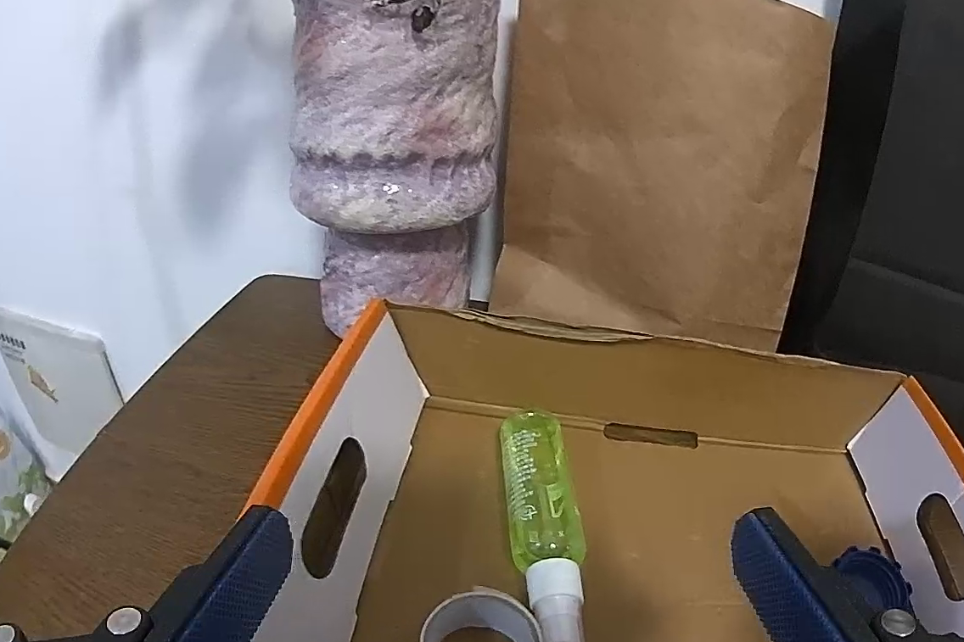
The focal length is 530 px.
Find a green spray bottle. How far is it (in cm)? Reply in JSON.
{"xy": [548, 547], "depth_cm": 19.9}
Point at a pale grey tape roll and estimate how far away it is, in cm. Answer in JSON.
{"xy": [482, 609], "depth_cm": 18.3}
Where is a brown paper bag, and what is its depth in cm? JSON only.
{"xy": [666, 107], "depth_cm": 27.1}
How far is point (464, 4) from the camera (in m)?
0.22
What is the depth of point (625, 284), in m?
0.33
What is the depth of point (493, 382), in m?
0.29
